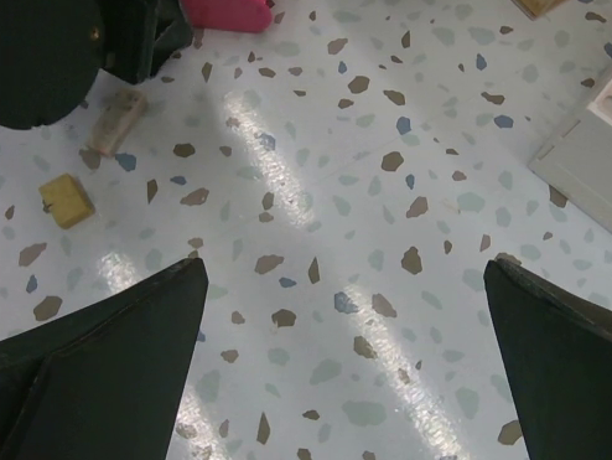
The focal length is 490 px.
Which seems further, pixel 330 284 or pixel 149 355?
pixel 330 284

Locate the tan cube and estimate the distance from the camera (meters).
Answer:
(65, 202), 0.346 meters

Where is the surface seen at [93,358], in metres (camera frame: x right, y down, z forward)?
(-0.037, 0.023, 0.090)

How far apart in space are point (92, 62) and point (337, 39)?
252 mm

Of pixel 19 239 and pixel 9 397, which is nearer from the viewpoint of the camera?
pixel 9 397

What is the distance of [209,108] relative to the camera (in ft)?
1.25

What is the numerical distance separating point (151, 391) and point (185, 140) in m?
0.28

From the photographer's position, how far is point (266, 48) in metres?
0.40

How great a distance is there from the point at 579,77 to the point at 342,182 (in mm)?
224

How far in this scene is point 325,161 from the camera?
0.37m

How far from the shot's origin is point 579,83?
0.38 meters

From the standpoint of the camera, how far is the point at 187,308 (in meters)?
0.14

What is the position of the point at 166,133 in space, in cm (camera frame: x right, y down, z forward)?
(-10.4, -7.3, 37.4)

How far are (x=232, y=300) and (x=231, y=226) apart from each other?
0.05 metres

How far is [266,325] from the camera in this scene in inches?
13.08

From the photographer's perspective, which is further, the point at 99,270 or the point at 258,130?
the point at 258,130

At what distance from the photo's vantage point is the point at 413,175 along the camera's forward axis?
36.2cm

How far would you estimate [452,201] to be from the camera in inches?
14.00
